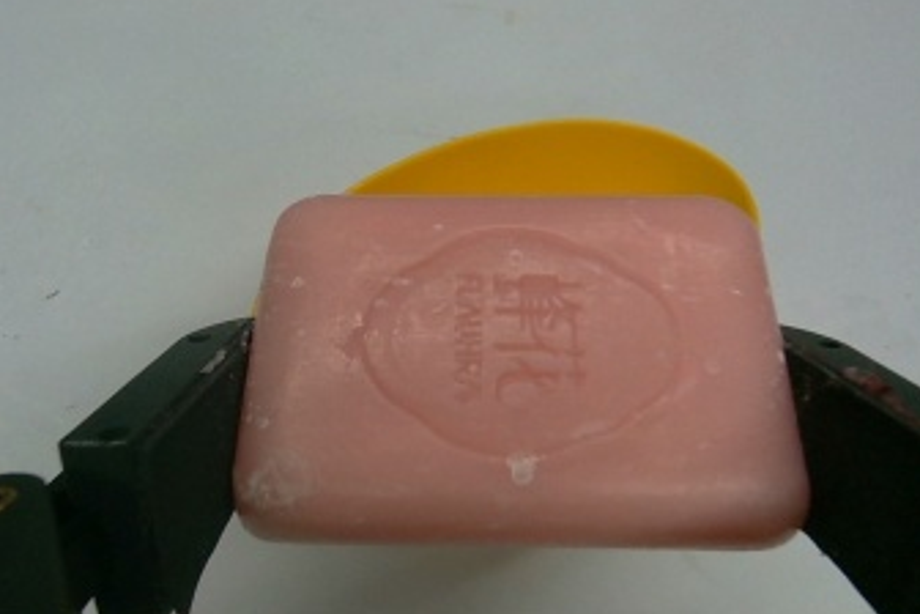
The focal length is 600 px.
Quick one: is the pink soap bar seen at (518, 387) under 11 centimeters wide?
A. Yes
B. No

A

What would a ruler say the pink soap bar seen at (518, 387) is, lengthwise?
A. 4 centimeters
B. 7 centimeters

B

Please report the distance between the lens and the pink soap bar seen at (518, 387).
A. 4 centimeters
B. 8 centimeters
C. 3 centimeters
D. 14 centimeters

B

